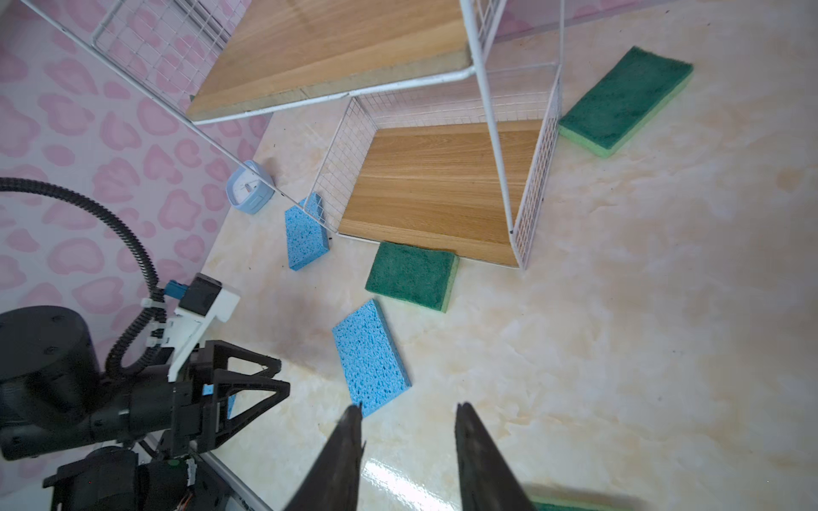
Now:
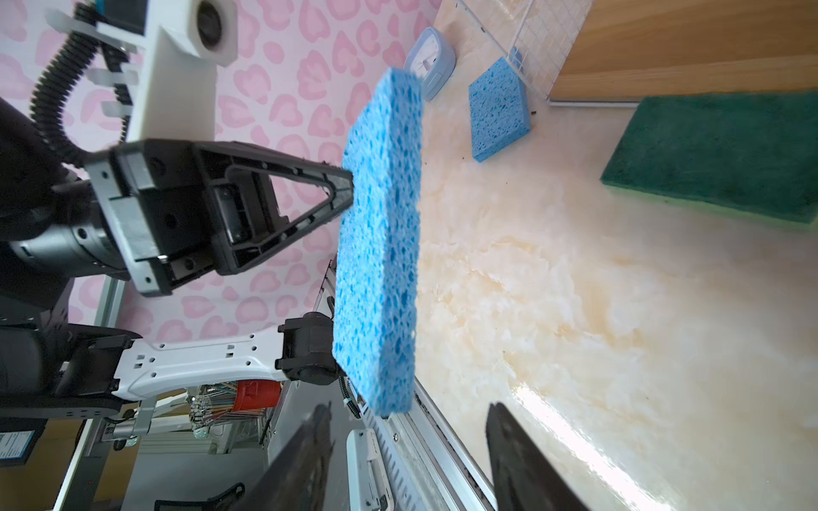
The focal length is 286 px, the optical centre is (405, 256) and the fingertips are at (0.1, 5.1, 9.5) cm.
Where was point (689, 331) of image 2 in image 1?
[412, 375]
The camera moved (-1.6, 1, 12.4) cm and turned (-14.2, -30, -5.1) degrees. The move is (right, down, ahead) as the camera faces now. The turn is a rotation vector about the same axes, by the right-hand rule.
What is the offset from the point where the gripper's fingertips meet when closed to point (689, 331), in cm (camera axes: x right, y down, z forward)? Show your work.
Same point in image 1: (412, 375)
Lens distortion: small
Corrected for the turn = (412, 375) rotated by (14.2, 30, 5.1) degrees = (564, 316)
Parallax in x = 564 - 689 = -125 px
Pixels from centre = 564 - 405 = 159 px
Depth = (focal length * move right - pixels from centre * move ahead) / parallax = (286 * (-1.6) - 159 * 12.4) / (-125) = (-457.6 - 1971.6) / (-125) = -2429.2 / (-125) = 19.4 cm
Right of the camera ~ 19.3 cm
Down from the camera ~ 4.7 cm
Offset = (right, down, depth) - fingertips = (19.3, 4.7, 19.4) - (0.1, 5.1, 9.5) = (19.2, -0.4, 9.9) cm
Between the fingers? no
